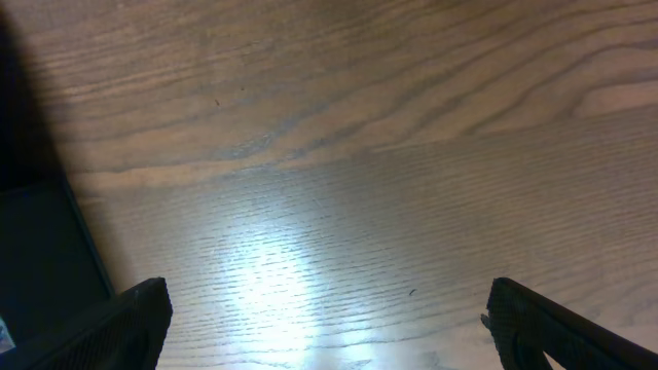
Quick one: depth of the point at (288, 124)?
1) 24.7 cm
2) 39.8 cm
1) 24.7 cm
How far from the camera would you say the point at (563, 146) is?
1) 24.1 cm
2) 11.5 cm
1) 24.1 cm
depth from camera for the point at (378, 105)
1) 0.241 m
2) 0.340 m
1) 0.241 m
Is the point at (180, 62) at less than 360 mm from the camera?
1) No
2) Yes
2) Yes
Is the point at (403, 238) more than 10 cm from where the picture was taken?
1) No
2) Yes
2) Yes
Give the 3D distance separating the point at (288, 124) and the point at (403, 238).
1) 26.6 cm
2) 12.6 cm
2) 12.6 cm
